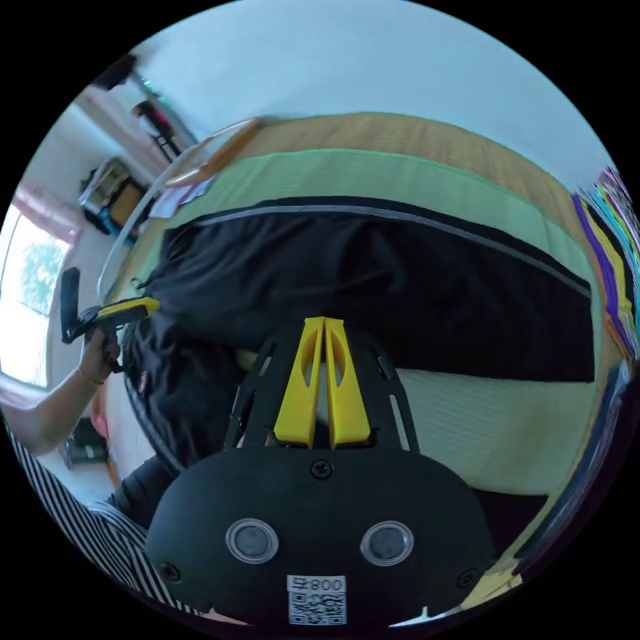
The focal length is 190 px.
Prompt: So how far is pixel x=432, y=203 from pixel x=410, y=283?
a. 11 inches b. 7 inches
Response: b.

Prompt: What's the camera's distance to pixel x=273, y=213?
a. 23 inches b. 8 inches c. 14 inches d. 5 inches
Response: c.

Prompt: Is pixel x=367, y=229 nearer the camera than pixel x=199, y=294, or is it the reverse?
a. pixel x=199, y=294 b. pixel x=367, y=229
Response: b.

Prompt: Tell me the distance from the camera to pixel x=410, y=283.
a. 21 inches b. 5 inches c. 10 inches
Response: c.

Prompt: Tell me the distance from the camera to pixel x=249, y=221.
a. 14 inches b. 9 inches c. 6 inches
Response: a.

